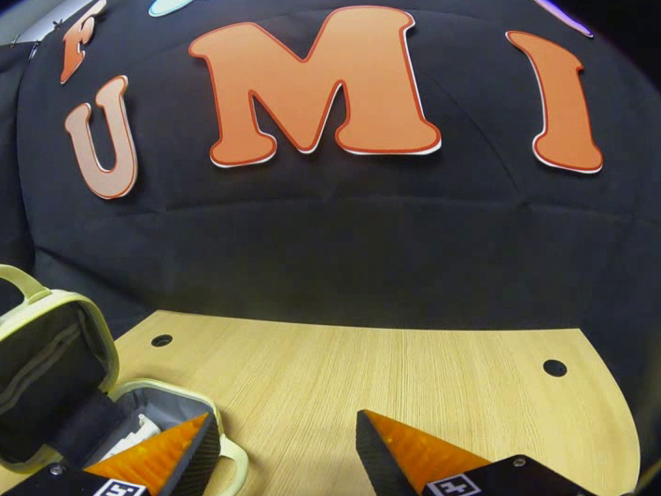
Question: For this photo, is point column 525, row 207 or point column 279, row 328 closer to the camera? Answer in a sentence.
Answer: Of point column 525, row 207 and point column 279, row 328, the shallower in depth is point column 525, row 207.

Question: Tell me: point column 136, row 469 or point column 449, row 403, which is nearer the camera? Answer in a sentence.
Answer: Comparing point column 136, row 469 and point column 449, row 403, the smaller distance from the camera belongs to point column 136, row 469.

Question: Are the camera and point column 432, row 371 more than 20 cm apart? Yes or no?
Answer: Yes

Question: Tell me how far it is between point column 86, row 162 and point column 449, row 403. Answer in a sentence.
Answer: Measured in 3D, the distance from point column 86, row 162 to point column 449, row 403 is 92.9 cm.

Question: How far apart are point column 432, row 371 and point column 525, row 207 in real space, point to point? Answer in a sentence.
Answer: The actual distance between point column 432, row 371 and point column 525, row 207 is close to 34.6 cm.

